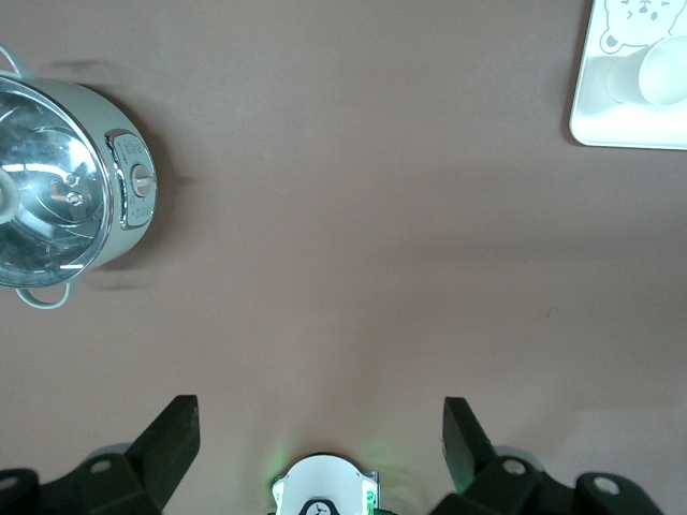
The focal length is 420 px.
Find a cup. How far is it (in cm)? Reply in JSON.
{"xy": [649, 77], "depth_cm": 47.1}
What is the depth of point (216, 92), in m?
0.561
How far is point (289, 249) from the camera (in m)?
0.627
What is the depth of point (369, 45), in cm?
54.3
